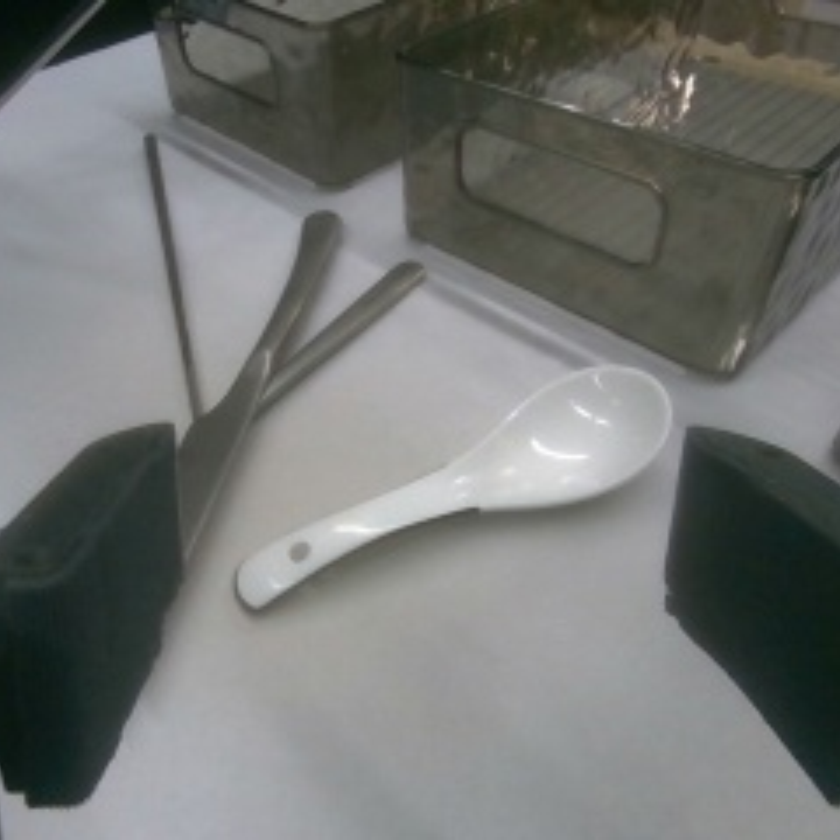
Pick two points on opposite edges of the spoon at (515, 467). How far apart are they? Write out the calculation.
Physical size ≈ 13.5 cm
Edges: (246, 602), (663, 394)
Apparent size = √((663 - 246)² + (602 - 394)²) = 466 px
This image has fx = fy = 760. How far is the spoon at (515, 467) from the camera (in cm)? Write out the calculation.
Depth = focal length · physical size / apparent size = 760 · 13.5 / 466 = 22.0 cm
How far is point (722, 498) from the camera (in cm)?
8.9
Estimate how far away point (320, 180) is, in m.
0.36
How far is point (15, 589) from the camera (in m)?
0.06
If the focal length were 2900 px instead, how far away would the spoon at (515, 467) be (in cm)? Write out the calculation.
Depth = focal length · physical size / apparent size = 2900 · 13.5 / 466 = 84.0 cm
